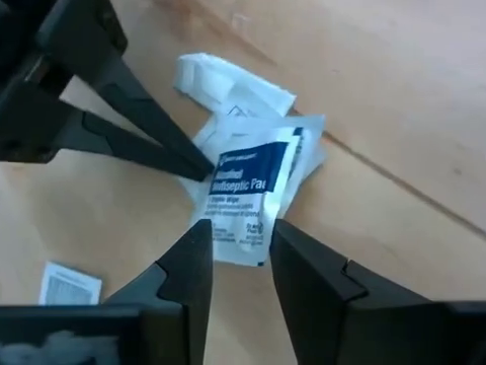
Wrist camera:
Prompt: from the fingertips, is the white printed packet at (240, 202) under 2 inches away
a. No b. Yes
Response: b.

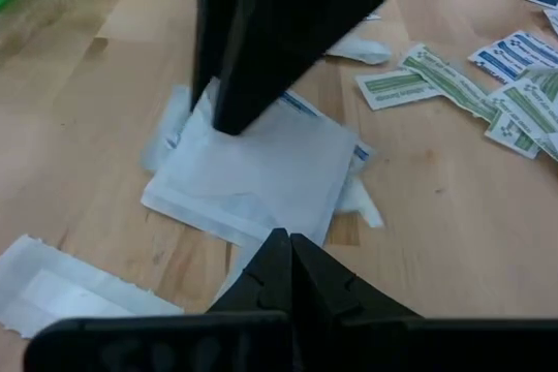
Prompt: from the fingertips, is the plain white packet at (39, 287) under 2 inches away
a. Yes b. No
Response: b.

